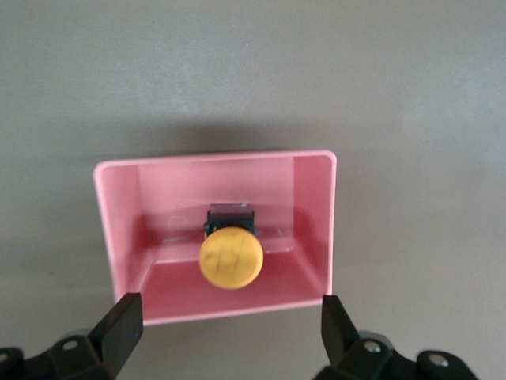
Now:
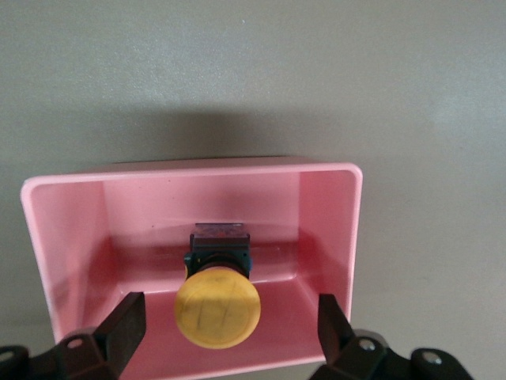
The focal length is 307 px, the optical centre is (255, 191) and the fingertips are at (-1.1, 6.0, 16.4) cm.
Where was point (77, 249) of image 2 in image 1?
[125, 221]
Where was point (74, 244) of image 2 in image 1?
[124, 216]
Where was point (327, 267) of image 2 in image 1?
[315, 237]
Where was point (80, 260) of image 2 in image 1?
[127, 229]
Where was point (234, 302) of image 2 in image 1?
[243, 251]
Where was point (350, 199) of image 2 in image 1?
[328, 179]
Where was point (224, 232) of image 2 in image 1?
[233, 209]
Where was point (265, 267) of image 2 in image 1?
[267, 241]
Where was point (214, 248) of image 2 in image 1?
[226, 219]
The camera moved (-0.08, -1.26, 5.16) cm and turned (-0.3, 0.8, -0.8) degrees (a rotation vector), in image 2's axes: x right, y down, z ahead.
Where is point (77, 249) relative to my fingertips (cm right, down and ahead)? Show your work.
Same point in image 1: (125, 221)
Lens distortion: small
With the camera's turn undone = (125, 221) rotated by (0.3, -0.8, 0.8) degrees = (120, 218)
Parallax in x = 120 - 77 = 43 px
Pixels from centre = 120 - 255 = -135 px
Depth = (focal length * move right - pixels from centre * move ahead) / parallax = (307 * (-0.08) - (-135) * 5.16) / 43 = (-24.56 - (-696.6)) / 43 = 672.04 / 43 = 15.6 cm
Right of the camera = (x - centre x) * depth / focal length = (77 - 255) * 15.6 / 307 = -9.0 cm
Down from the camera = (y - centre y) * depth / focal length = (249 - 191) * 15.6 / 307 = 2.9 cm
Offset = (right, down, depth) - fingertips = (-9.0, 2.9, 15.6) - (-1.1, 6.0, 16.4) = (-7.9, -3.1, -0.8) cm
Between the fingers? no
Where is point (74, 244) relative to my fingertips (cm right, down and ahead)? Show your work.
Same point in image 1: (124, 216)
Lens distortion: small
With the camera's turn undone = (124, 216) rotated by (0.3, -0.8, 0.8) degrees = (119, 213)
Parallax in x = 119 - 74 = 45 px
Pixels from centre = 119 - 255 = -136 px
Depth = (focal length * move right - pixels from centre * move ahead) / parallax = (307 * (-0.08) - (-136) * 5.16) / 45 = (-24.56 - (-701.76)) / 45 = 677.2 / 45 = 15.0 cm
Right of the camera = (x - centre x) * depth / focal length = (74 - 255) * 15.0 / 307 = -8.8 cm
Down from the camera = (y - centre y) * depth / focal length = (244 - 191) * 15.0 / 307 = 2.6 cm
Offset = (right, down, depth) - fingertips = (-8.8, 2.6, 15.0) - (-1.1, 6.0, 16.4) = (-7.7, -3.4, -1.4) cm
Between the fingers? no
